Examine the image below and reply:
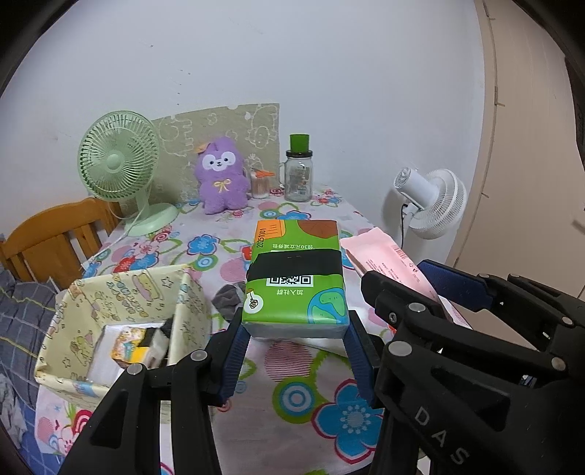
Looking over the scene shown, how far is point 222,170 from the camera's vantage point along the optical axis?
545 millimetres

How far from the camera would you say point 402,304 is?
91 mm

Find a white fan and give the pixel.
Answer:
(432, 200)

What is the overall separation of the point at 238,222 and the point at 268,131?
1.059 feet

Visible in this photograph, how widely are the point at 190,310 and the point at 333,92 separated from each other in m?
0.738

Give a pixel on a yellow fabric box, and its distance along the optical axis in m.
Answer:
(121, 307), 0.233 m

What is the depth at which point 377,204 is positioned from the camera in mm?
886

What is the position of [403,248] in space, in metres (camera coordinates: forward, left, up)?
(1.104, -0.583, 0.039)

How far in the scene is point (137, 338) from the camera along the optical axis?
193mm

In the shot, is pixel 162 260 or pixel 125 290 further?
pixel 162 260

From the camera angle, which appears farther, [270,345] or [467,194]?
[467,194]

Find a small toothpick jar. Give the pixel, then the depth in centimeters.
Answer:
(260,183), 62.4 centimeters

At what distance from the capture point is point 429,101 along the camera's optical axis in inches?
25.80

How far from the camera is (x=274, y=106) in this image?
575 millimetres

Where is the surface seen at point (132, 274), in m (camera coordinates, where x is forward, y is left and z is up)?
(0.220, 0.196, -0.023)

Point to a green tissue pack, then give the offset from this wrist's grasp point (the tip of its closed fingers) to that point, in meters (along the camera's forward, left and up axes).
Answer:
[297, 277], offset (-0.015, -0.001, 0.024)

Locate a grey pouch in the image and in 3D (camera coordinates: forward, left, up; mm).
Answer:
(229,301), at (283, 85, -60)

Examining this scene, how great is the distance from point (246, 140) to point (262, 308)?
0.652 m

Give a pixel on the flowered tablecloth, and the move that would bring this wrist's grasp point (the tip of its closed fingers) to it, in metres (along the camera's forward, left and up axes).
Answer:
[292,402], offset (0.073, 0.002, -0.122)

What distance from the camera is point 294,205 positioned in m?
0.608

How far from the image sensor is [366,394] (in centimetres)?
6.3

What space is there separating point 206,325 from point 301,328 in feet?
0.631

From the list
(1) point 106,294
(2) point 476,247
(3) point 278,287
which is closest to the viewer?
(3) point 278,287
